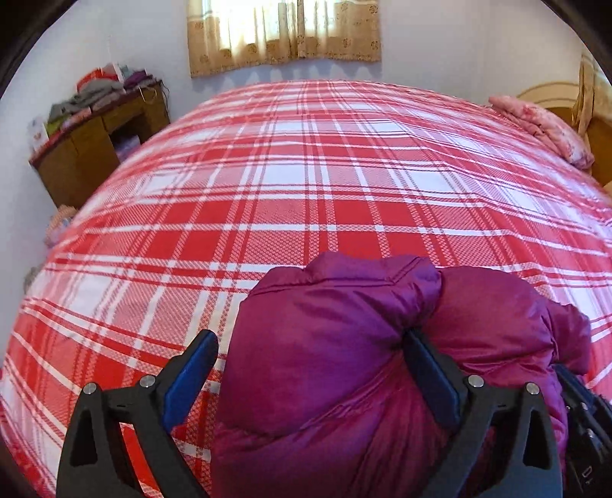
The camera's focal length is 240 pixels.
- The point at column 227, row 230 closer than the point at column 192, row 337?
= no
- How far off is the point at column 192, row 309 from the point at column 192, row 337, in centimeters? Just the number.
= 2.0
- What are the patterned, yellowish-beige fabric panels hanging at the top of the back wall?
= Curtains
- Compute the depth of the red plaid bed located at column 306, row 192 in camera coordinates. In centimeters, please. Just the number.
= 21.2
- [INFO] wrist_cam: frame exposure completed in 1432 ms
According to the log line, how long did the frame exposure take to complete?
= The frame exposure took 1432 ms to complete.
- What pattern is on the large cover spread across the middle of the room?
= Red and white plaid
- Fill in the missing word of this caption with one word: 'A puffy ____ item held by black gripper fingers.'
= Purple
- How far does the point at column 301, row 206 sit from the red plaid bed located at column 306, row 192, in centimeters? Just the number.
= 2.2
